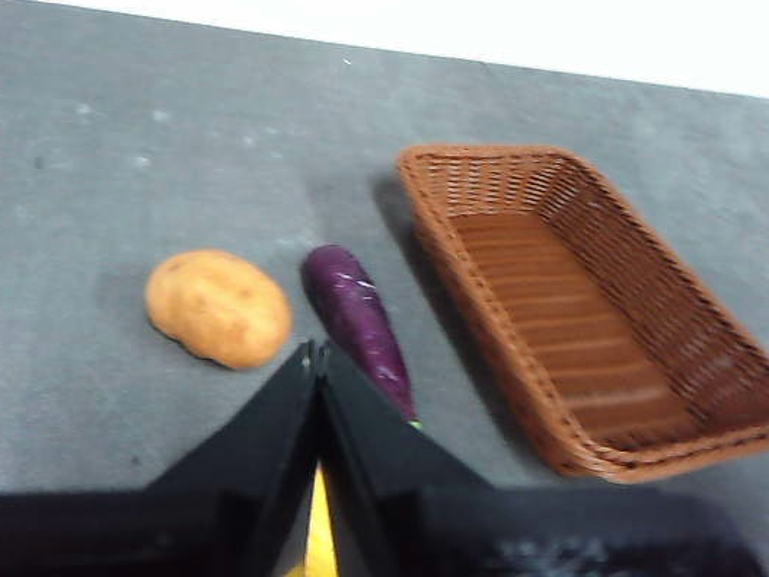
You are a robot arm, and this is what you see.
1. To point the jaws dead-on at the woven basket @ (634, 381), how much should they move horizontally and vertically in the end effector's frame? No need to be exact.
Right by 0.23 meters / down by 0.20 meters.
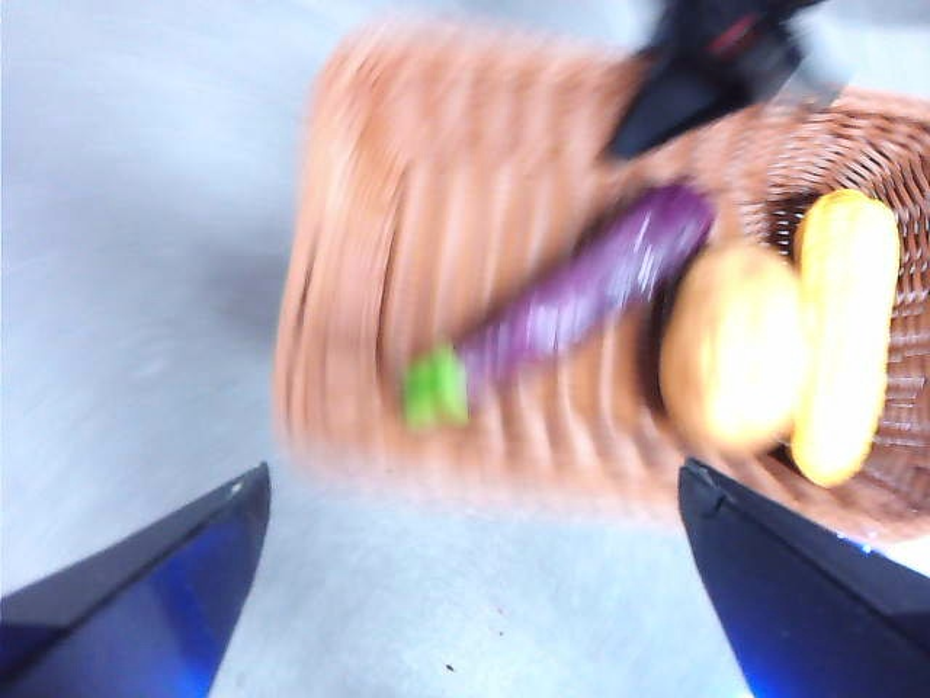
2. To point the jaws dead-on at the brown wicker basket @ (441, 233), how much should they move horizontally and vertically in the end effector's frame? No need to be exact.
Left by 0.02 meters / up by 0.01 meters.
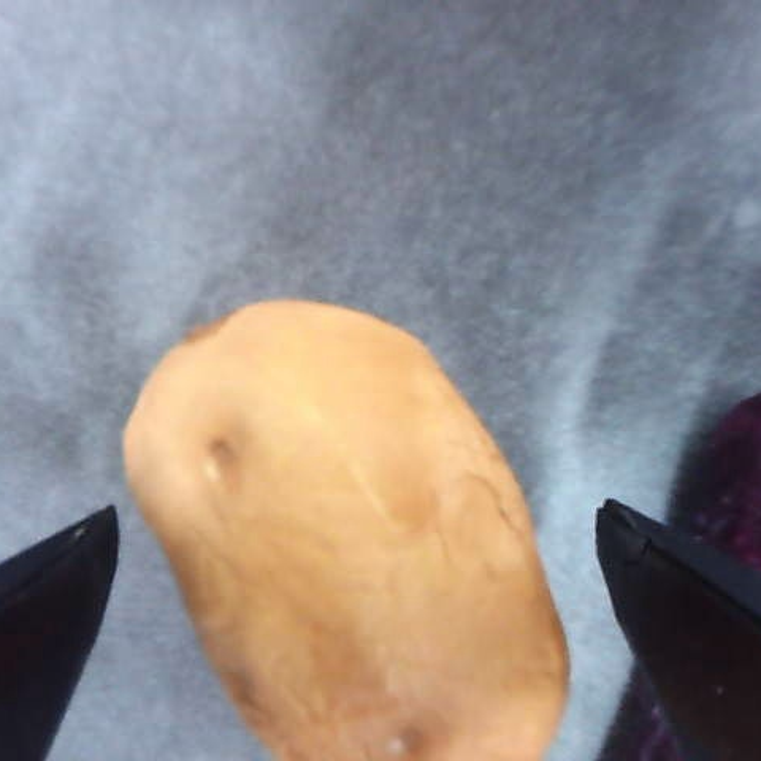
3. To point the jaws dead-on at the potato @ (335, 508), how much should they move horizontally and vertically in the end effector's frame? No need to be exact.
Left by 0.00 meters / up by 0.02 meters.
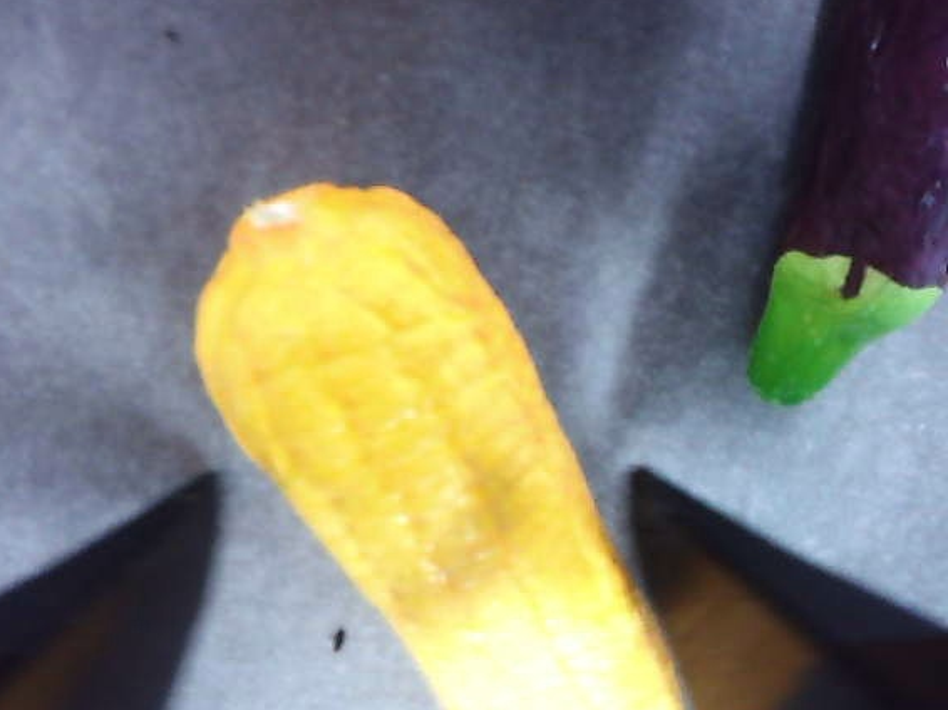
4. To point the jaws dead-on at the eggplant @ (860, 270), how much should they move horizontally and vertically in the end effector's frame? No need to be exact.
Right by 0.07 meters / up by 0.04 meters.
